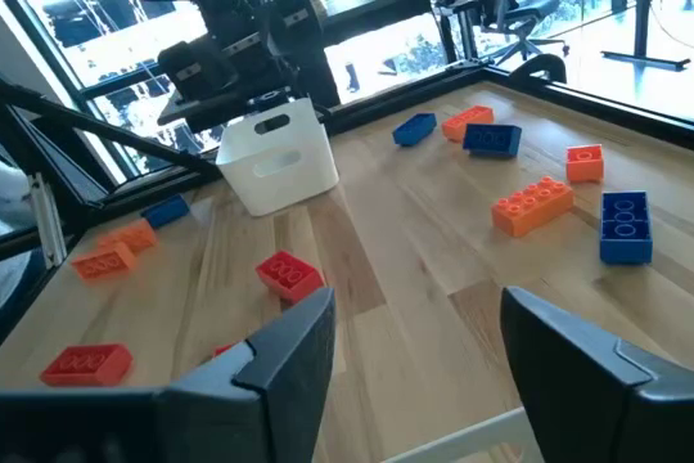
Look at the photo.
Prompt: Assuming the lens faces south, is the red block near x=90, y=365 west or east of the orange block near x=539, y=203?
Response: east

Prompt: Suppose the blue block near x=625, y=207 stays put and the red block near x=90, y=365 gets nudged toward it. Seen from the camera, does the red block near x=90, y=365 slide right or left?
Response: right

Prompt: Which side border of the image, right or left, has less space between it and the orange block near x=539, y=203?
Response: right

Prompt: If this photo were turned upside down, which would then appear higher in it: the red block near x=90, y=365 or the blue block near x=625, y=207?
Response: the red block

